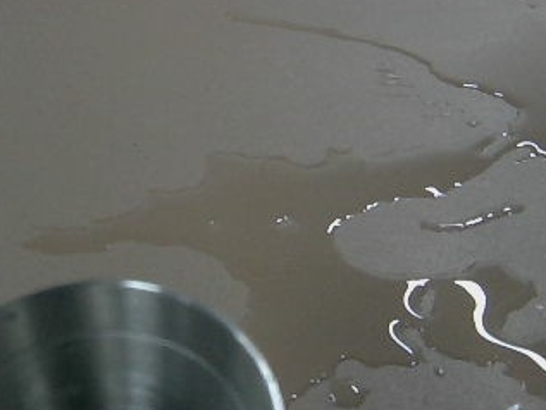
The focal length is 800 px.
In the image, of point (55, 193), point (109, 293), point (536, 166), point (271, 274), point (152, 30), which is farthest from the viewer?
point (152, 30)

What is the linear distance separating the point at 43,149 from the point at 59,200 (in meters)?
0.04

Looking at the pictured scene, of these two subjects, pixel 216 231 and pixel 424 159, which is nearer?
pixel 216 231

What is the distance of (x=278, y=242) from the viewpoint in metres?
0.29

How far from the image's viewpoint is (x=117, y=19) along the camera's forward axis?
1.329ft

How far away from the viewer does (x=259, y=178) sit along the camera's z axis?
0.31 m

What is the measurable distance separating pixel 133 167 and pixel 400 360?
0.420 ft

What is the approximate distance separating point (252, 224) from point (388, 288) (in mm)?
53

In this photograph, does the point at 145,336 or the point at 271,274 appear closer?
the point at 145,336

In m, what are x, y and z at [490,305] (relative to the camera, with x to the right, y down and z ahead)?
(0.069, 0.032, 0.269)

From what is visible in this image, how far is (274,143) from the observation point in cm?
32.9

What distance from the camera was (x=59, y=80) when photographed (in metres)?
0.36

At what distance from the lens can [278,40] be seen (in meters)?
0.39

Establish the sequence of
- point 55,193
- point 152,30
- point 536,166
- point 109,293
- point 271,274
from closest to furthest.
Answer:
point 109,293 → point 271,274 → point 55,193 → point 536,166 → point 152,30

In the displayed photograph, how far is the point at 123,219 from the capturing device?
29.1cm

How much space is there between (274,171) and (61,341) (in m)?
0.21

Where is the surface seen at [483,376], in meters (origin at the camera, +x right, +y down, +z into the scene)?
(0.061, 0.050, 0.249)

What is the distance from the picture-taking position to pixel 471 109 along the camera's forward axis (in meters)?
0.35

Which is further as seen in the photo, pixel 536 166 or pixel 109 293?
pixel 536 166

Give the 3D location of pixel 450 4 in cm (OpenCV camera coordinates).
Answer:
(9.2, -10.5, 42.6)

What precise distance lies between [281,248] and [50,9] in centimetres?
21.2

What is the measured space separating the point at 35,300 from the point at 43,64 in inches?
11.20

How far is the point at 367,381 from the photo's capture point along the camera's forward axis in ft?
0.80
